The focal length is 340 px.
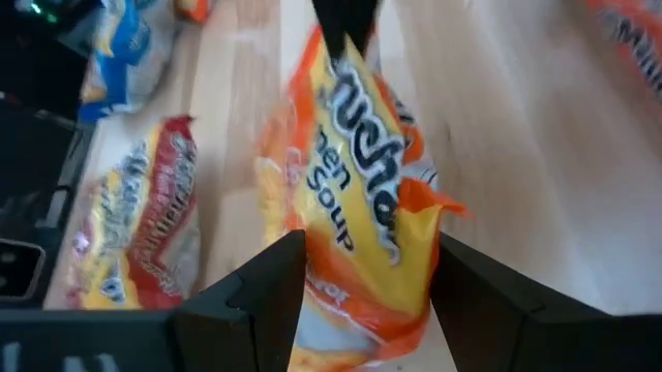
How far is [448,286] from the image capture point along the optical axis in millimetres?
86

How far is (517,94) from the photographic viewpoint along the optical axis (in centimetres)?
15.8

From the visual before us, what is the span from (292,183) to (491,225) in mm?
85

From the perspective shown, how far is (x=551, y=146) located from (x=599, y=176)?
0.02 metres

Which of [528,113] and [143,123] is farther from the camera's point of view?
[143,123]

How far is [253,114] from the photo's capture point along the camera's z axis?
0.24 metres

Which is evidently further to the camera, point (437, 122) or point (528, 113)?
point (437, 122)

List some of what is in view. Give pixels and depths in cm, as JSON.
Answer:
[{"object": "crumpled wrapper", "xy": [361, 207], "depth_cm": 9.1}]

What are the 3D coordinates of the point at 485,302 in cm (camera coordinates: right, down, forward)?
(3.1, 2.4, 6.9)

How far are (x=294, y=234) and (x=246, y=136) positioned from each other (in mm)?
155

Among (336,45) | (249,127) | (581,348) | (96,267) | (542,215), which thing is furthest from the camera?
(249,127)

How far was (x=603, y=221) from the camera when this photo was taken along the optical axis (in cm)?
12.3

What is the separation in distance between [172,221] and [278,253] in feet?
0.39

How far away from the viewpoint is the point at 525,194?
13.9cm

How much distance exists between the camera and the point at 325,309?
105mm

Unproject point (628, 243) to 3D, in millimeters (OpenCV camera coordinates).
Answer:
(104, 20, 117)

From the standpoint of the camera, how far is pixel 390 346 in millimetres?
99

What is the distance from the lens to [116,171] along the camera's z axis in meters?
0.19
